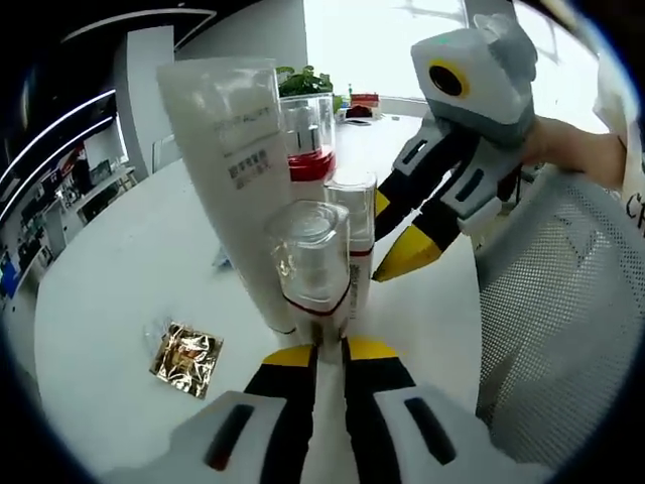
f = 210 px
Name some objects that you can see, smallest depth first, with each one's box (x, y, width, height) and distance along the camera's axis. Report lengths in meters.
white plastic tube: [157, 57, 137, 277], 0.057 m
white plastic tube: [266, 200, 84, 146], 0.069 m
white plastic tube: [325, 167, 51, 154], 0.098 m
gold foil packet: [150, 322, 73, 77], 0.139 m

